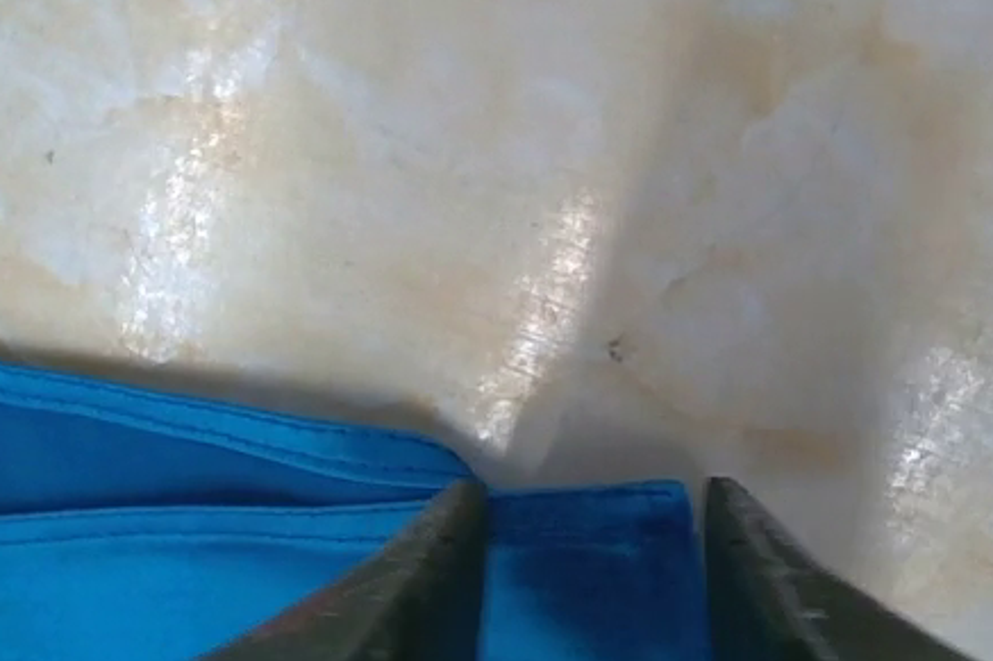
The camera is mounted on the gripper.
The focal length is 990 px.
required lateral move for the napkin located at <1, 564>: Left.
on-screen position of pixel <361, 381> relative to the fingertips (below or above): Above.
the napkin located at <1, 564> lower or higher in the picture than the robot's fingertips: Lower.
